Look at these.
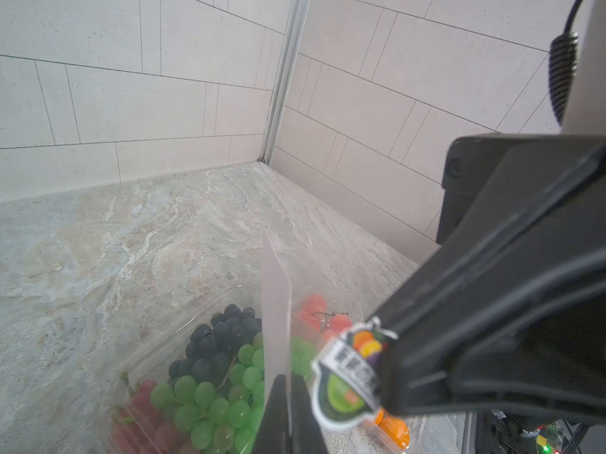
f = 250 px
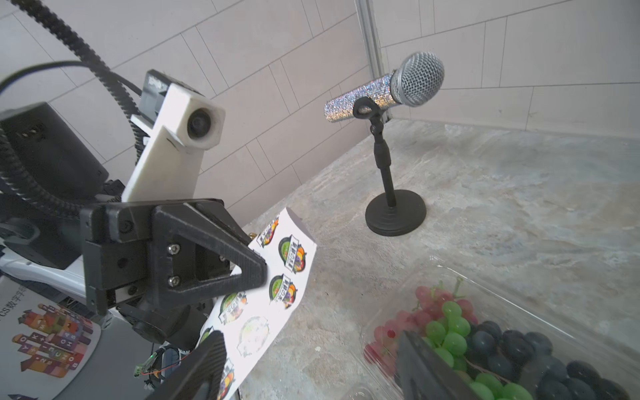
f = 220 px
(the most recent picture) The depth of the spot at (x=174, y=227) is 14.4 cm.
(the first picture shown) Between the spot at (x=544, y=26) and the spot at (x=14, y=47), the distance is 82.1 cm.
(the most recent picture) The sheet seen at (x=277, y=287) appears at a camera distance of 13.7 cm.
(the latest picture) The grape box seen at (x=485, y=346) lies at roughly 20.7 cm from the camera.
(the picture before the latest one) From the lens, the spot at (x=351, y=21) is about 62.1 cm away.
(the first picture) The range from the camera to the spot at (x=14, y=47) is 33.8 cm.
